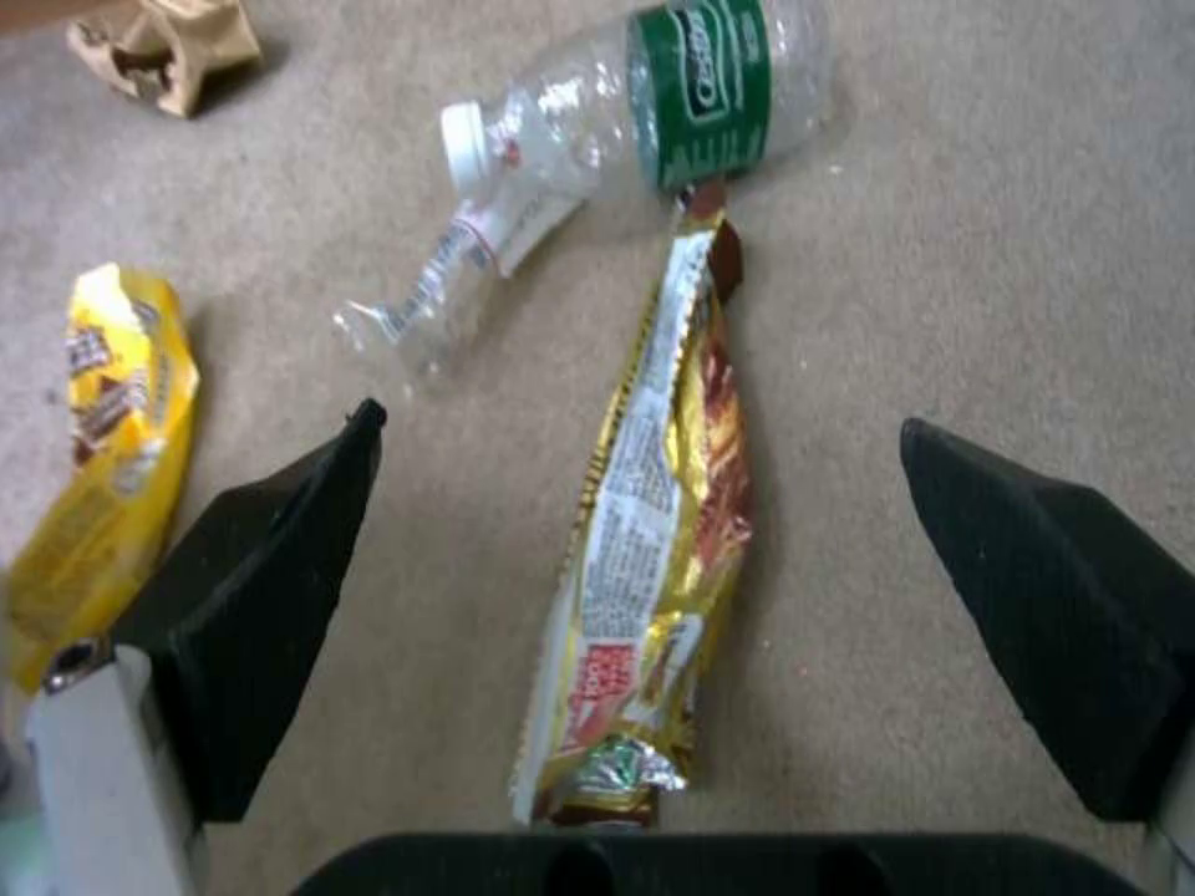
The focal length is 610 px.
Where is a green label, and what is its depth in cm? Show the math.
Position in the image: (707, 101)
Edges: (632, 100), (769, 85)
Apparent size = sqrt((769 - 632)^2 + (100 - 85)^2) = 138 px
Physical size: about 6.0 cm
Depth = focal length * physical size / apparent size = 610 * 6.0 / 138 = 26.5 cm
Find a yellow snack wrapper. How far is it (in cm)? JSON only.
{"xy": [93, 549], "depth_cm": 29.6}
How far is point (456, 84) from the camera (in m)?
0.380
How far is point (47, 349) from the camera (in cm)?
39.2
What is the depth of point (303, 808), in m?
0.251
